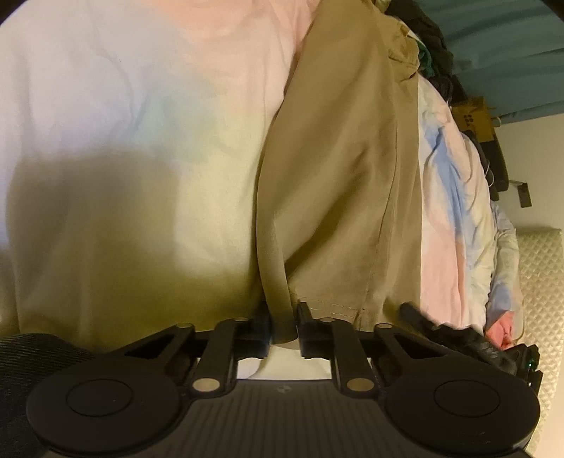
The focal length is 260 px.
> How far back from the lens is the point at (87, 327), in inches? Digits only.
4
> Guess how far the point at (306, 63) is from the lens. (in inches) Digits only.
7
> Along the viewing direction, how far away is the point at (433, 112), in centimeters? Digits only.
46
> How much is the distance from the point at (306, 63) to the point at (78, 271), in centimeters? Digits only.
22
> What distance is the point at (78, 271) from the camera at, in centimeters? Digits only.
9
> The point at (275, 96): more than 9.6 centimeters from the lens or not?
yes
